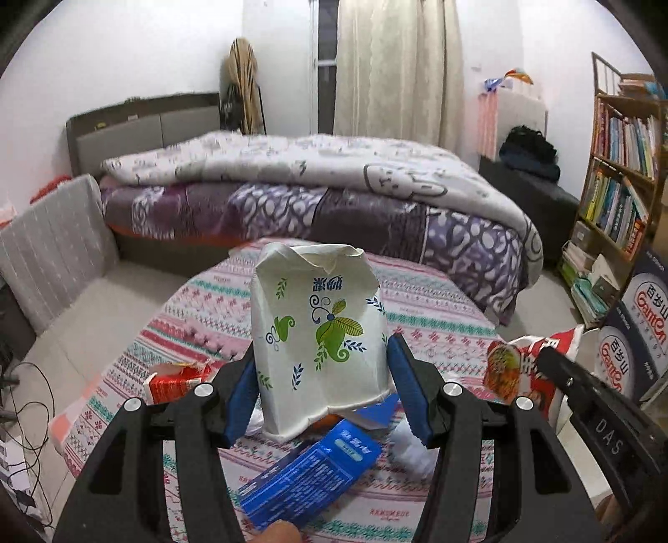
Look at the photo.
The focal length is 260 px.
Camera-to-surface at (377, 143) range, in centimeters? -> around 139.5cm
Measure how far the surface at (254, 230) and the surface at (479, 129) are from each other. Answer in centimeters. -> around 228.7cm
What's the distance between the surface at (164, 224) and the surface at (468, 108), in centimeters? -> around 254.8cm
